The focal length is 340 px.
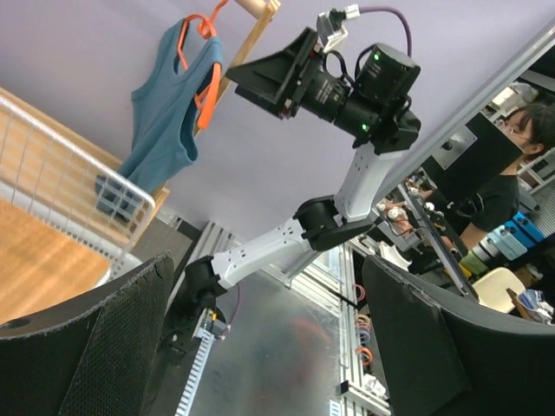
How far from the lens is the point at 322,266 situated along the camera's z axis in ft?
4.05

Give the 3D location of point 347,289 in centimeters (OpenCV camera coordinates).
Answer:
(25.0, 29.0, 123.1)

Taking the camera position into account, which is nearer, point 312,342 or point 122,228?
point 122,228

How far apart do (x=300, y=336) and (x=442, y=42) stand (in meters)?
0.78

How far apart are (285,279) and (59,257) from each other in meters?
0.87

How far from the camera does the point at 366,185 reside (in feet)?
1.95

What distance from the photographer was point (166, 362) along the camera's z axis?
651 millimetres

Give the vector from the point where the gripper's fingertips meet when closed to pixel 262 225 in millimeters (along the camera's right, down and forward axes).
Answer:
(-44, 29, 862)

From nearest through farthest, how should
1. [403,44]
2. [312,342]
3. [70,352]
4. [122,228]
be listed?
1. [70,352]
2. [403,44]
3. [122,228]
4. [312,342]

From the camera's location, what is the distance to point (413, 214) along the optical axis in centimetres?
101.0

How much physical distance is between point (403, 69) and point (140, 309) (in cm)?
41.9

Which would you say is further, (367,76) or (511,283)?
(511,283)

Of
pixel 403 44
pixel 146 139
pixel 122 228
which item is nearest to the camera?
pixel 146 139

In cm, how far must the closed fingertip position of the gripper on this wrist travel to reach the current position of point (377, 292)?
5.0

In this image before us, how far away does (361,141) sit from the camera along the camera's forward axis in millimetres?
501

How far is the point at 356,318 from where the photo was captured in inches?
45.08

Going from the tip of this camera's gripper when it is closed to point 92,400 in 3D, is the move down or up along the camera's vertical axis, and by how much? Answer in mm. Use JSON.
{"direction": "down", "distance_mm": 25}

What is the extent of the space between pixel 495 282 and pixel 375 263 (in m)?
3.88

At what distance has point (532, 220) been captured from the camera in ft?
14.54

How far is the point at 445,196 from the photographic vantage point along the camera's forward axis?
929 mm

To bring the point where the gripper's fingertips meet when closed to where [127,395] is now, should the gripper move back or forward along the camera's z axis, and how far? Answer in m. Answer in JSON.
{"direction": "back", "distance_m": 0.057}

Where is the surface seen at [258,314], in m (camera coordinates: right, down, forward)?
(-0.050, 0.273, 0.890)

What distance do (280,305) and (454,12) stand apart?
804 millimetres

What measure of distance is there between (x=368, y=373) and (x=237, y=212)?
24.19 inches

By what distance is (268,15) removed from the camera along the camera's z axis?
0.54 meters

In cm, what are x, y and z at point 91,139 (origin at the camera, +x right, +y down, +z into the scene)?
(-51.3, -19.2, 92.7)

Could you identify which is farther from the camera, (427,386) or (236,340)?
(236,340)
